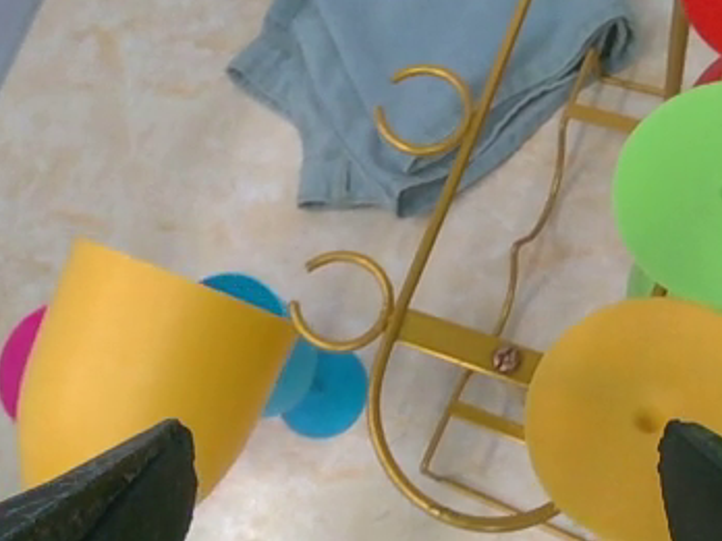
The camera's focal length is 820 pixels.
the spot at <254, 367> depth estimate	27.3 cm.
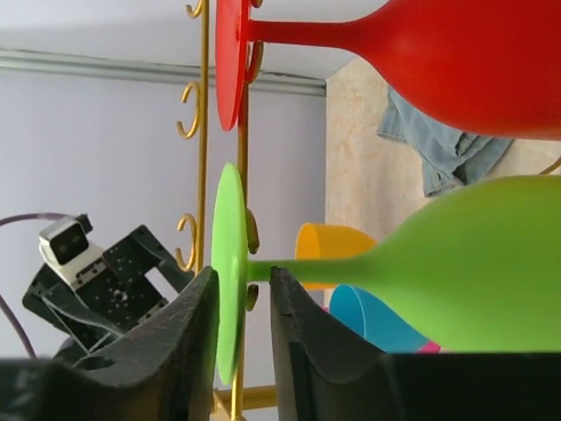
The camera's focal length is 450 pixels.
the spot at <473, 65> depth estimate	16.5 cm.
